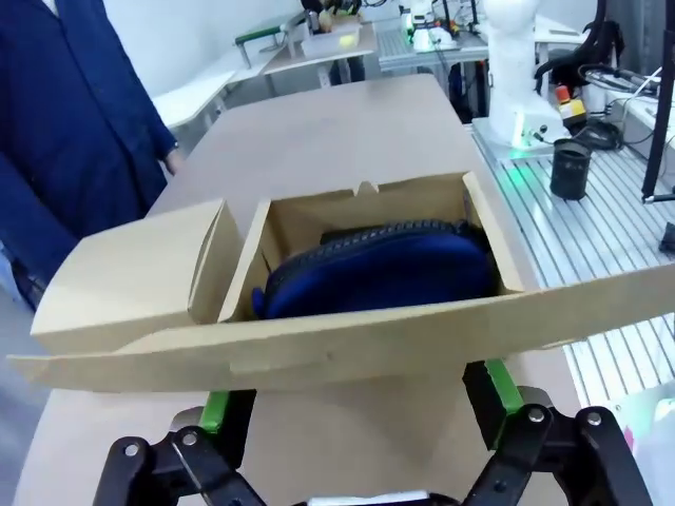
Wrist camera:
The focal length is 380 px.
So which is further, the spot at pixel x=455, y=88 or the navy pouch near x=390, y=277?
The spot at pixel x=455, y=88

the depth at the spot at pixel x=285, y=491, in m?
About 0.271 m

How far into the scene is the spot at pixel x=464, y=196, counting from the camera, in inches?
About 16.3 in

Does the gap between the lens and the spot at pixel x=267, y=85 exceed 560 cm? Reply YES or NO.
NO

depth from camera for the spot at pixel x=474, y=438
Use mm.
About 275 mm

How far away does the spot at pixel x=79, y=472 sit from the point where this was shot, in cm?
About 29.7 cm

